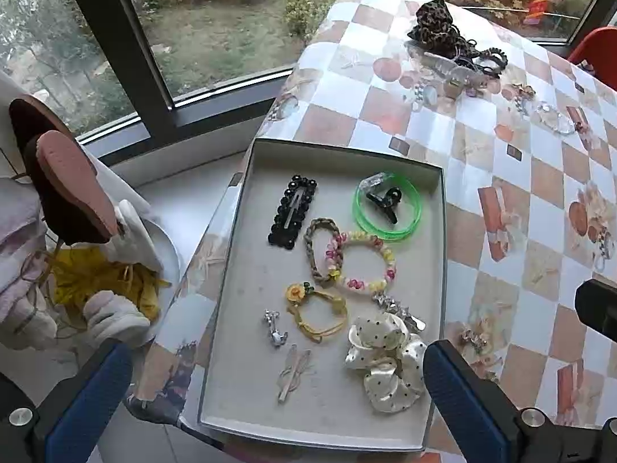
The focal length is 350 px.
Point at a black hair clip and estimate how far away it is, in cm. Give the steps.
Position in the image: (297, 197)
Opposite edges: (278, 246), (305, 177)
Apparent size = sqrt((305 - 278)^2 + (246 - 177)^2) = 74 px
True size ≈ 8.1 cm
Depth = focal length * true size / apparent size = 350 * 8.1 / 74 = 38.3 cm
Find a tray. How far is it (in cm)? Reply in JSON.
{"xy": [329, 411], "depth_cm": 30.7}
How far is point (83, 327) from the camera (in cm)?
84.4
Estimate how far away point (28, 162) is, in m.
0.380
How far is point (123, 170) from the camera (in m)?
0.953
